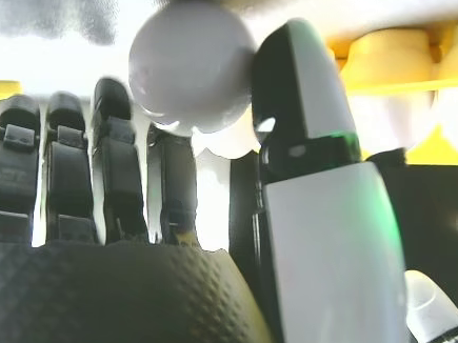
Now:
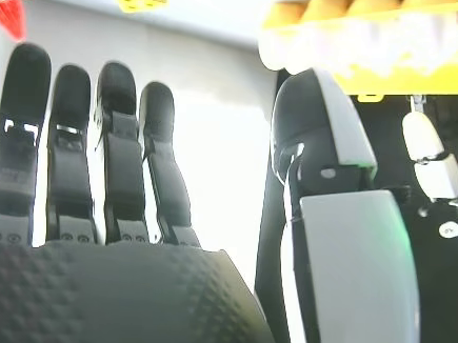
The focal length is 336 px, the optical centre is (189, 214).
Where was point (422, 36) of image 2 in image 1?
[376, 128]
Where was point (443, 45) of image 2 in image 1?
[412, 139]
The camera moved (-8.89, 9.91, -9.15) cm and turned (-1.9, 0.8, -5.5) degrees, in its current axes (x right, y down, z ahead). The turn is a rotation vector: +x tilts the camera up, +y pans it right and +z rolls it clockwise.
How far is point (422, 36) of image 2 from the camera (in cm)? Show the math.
Match in image 1: (376, 128)
Lens distortion: too large to triangulate
Depth by eye ≈ 24.5 cm
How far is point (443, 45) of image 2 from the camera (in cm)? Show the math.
Match in image 1: (412, 139)
Lens distortion: too large to triangulate
Depth by eye ≈ 24.5 cm
